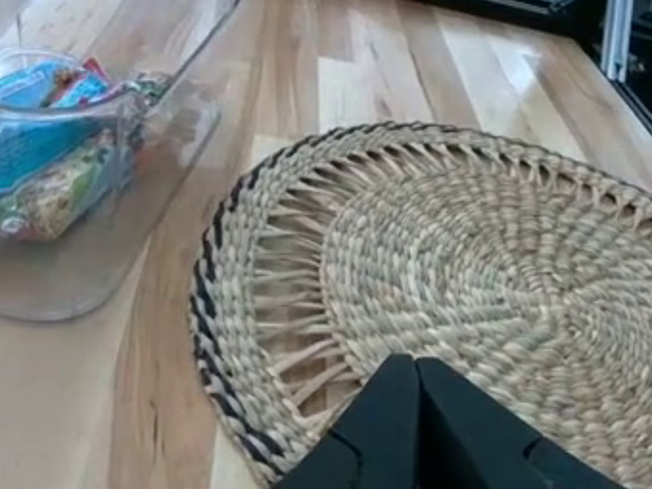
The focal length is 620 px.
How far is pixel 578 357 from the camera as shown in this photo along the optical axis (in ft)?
1.014

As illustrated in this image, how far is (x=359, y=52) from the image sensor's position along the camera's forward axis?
1.825 feet

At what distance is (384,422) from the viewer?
0.075m

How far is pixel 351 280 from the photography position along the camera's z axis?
318mm

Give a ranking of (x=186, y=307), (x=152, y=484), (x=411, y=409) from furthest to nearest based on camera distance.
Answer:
1. (x=186, y=307)
2. (x=152, y=484)
3. (x=411, y=409)

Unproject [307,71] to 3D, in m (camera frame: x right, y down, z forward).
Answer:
(-0.014, -0.137, 0.507)

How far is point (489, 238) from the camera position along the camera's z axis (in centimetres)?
37.2

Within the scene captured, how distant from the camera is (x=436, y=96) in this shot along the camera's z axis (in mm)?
523

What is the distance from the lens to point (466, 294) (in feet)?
1.081

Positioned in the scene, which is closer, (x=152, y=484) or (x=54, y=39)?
(x=152, y=484)

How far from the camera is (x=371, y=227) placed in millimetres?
354

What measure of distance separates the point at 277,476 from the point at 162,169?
203 millimetres

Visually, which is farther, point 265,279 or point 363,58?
point 363,58

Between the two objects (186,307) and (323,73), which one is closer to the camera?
(186,307)

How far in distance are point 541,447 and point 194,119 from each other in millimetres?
379

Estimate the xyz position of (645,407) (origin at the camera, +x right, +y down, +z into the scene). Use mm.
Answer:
(158, 81, 292)

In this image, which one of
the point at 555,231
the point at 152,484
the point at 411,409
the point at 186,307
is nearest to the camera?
the point at 411,409

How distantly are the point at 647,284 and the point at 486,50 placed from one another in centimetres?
34.3

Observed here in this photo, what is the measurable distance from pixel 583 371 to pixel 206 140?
260 mm

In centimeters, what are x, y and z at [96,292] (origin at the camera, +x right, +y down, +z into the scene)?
(-10.2, 2.2, 28.5)

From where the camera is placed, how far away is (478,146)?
1.489 ft

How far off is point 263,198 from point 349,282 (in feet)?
0.248

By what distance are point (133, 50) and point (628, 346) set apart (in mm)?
393
